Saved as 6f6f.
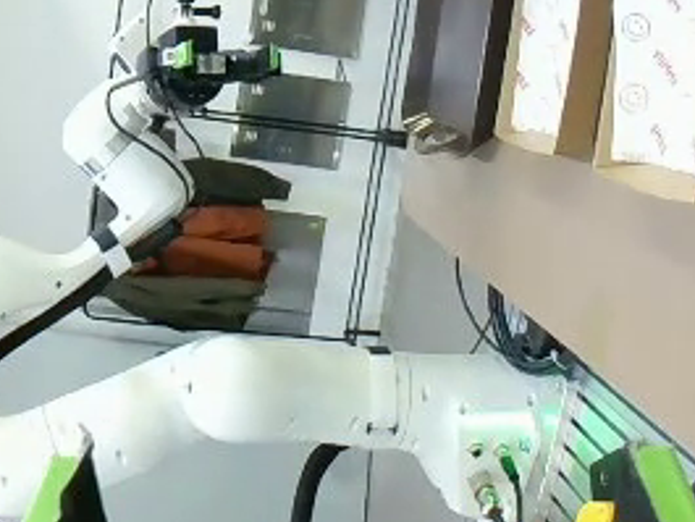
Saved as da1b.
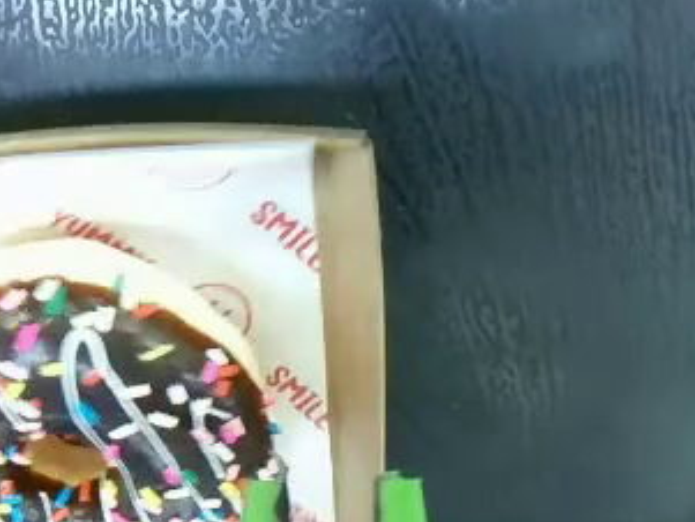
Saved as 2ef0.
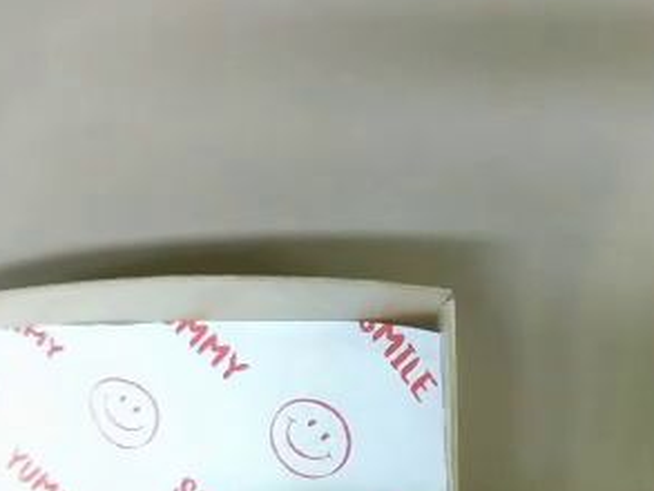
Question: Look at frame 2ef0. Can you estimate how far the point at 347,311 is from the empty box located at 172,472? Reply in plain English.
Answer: About 6 centimetres, straight-line.

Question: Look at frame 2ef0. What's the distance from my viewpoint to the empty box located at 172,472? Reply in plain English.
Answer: Approximately 17 centimetres.

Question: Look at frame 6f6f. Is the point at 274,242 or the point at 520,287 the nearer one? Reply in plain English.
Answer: I'd say the point at 520,287.

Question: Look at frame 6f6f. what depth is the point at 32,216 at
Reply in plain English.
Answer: Depth: 439 centimetres.

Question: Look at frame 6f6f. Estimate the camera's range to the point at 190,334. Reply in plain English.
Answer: About 442 centimetres from the camera.

